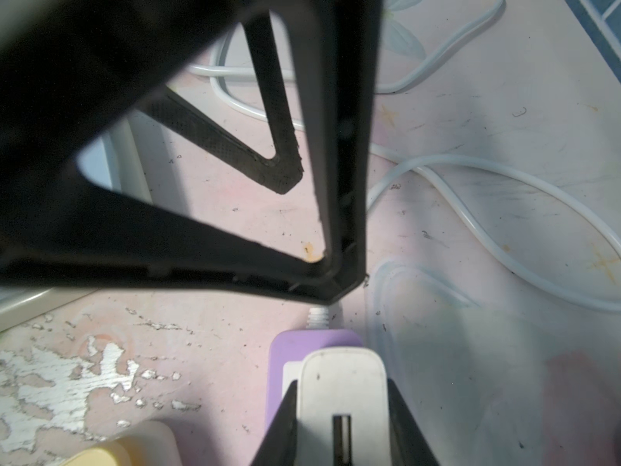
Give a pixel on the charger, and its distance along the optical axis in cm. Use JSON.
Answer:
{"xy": [342, 375], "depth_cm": 7.7}

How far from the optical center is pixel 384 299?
0.176 m

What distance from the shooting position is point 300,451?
0.237 feet

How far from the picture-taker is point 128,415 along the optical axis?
6.05 inches

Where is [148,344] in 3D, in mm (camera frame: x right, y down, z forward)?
(-97, 63, 166)

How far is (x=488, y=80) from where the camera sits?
25.2cm

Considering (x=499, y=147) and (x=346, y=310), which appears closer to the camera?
(x=346, y=310)

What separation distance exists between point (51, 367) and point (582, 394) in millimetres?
330

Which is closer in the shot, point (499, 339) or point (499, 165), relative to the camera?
point (499, 339)

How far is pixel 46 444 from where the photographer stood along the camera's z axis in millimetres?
150

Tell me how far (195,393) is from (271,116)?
0.487 ft

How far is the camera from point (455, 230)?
19.5 cm

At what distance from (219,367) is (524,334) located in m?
0.204

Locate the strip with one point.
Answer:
(283, 354)

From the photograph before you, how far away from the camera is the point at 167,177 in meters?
0.206

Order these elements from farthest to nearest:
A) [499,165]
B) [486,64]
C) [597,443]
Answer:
[486,64] → [499,165] → [597,443]

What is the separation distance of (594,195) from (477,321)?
0.537 feet

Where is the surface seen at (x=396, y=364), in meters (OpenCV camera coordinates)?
(0.056, 0.079, 0.161)

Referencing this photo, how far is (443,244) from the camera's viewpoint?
19.1 cm
